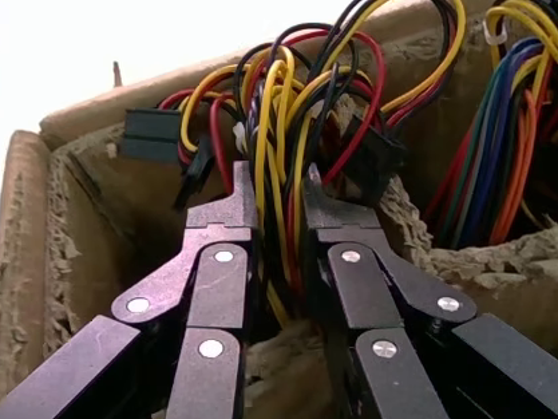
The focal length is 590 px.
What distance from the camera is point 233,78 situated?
0.592ft

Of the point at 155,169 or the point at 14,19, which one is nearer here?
the point at 155,169

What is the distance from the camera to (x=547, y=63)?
157 millimetres

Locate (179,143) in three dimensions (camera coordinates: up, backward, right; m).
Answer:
(0.020, -0.179, -0.031)

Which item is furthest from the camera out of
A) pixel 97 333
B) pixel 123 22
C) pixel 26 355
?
pixel 123 22

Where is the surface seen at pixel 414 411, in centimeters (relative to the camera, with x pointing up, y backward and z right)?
(-2.7, -8.2, 1.8)

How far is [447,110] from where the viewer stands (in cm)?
21.0

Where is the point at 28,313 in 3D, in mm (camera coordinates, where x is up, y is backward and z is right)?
(-28, -155, -68)

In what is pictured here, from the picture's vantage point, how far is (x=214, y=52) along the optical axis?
60.5 cm

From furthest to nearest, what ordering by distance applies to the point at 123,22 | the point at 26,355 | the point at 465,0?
the point at 123,22
the point at 465,0
the point at 26,355

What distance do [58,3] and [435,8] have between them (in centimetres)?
65.2

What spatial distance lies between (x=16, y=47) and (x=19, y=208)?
0.595 meters

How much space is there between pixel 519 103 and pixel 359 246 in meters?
0.069

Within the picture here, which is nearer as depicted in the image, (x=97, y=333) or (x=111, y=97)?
(x=97, y=333)

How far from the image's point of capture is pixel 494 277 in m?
0.153

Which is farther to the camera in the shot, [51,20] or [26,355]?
[51,20]

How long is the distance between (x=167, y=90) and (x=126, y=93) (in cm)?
1.4

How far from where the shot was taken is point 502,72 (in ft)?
0.521

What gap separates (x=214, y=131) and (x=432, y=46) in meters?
0.080

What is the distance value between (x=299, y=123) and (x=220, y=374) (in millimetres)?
75

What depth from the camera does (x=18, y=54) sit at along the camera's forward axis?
67.0 centimetres

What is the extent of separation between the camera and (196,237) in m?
0.124

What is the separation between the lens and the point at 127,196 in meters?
0.216
